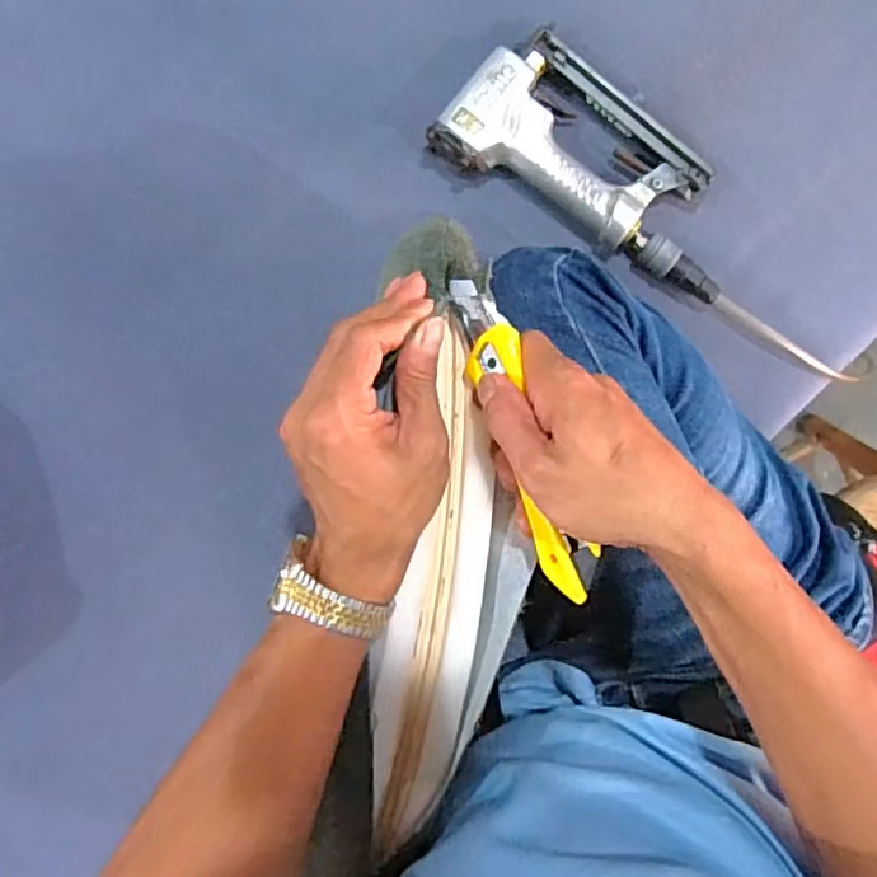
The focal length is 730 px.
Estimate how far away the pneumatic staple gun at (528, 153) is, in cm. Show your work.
Opposite edges: (429, 127), (718, 294)
Physical size: about 26.3 cm
Apparent size = sqrt((718 - 429)^2 + (294 - 127)^2) = 334 px
Distance = focal length * physical size / apparent size = 730 * 26.3 / 334 = 57.5 cm
